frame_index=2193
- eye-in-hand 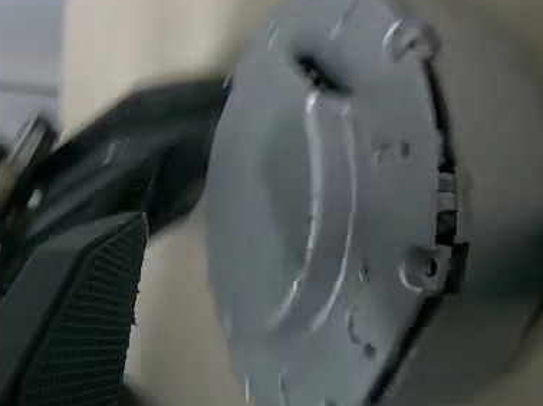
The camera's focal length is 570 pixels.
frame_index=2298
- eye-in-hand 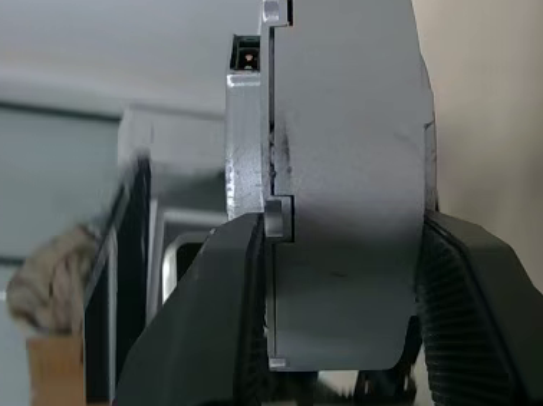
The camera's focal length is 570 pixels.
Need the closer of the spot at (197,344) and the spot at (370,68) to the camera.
the spot at (197,344)

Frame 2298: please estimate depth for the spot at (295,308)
9.9 cm

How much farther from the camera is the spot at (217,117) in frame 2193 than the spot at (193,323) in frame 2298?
7.2 cm

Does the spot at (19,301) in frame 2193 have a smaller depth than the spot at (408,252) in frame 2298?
yes

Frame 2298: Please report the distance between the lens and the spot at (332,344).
10.4 cm

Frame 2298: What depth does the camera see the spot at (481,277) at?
7.2 cm

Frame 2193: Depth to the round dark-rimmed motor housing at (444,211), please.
8.1 cm

